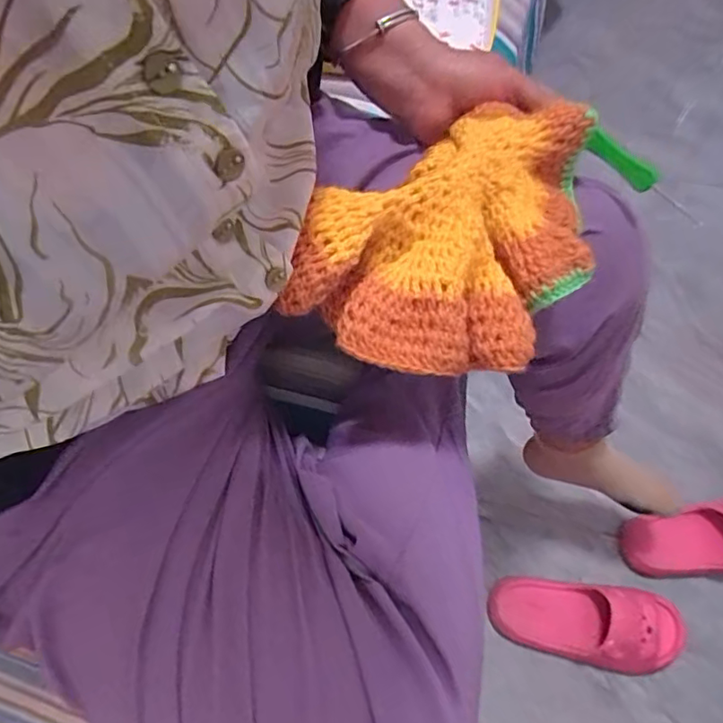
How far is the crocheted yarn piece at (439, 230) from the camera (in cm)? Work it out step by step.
Opposite edges: (291, 264), (595, 264)
Real size ≈ 19.1 cm
Size in the image = 595 − 291 = 304 px
Focal length ≈ 560 px
Distance = focal length × real size / size in the image = 560 × 19.1 / 304 = 35.2 cm
